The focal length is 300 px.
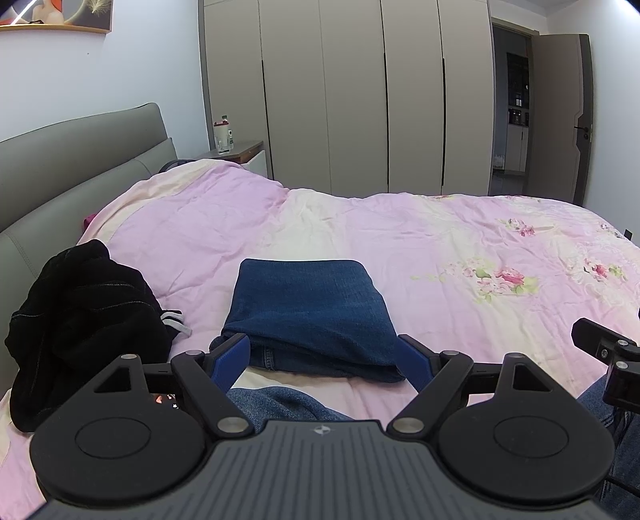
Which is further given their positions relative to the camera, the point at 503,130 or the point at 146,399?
the point at 503,130

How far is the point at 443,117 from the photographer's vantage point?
176.7 cm

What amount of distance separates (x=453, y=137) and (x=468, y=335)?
6.105 feet

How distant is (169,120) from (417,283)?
1.60 m

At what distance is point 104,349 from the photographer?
13.40 inches

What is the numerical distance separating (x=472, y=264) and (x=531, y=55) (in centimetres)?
296.4

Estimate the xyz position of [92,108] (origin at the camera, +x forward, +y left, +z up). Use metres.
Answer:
(0.776, 0.904, 0.619)

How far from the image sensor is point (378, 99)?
69.13 inches

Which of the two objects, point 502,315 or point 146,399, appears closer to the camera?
point 146,399

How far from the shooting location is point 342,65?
165.5cm

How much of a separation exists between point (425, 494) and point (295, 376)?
1.270 ft

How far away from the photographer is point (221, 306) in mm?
535

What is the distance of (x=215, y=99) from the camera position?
1826 mm

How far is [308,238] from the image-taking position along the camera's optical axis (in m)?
0.77

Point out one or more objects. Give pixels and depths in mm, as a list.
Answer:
- pants (308,312): 470 mm
- bed (400,232): 790 mm
- grey padded headboard (80,159): 650 mm

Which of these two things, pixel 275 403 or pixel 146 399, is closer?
pixel 146 399

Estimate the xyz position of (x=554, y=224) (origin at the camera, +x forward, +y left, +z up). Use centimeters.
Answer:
(79.9, -81.2, 14.6)

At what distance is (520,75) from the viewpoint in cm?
326.7
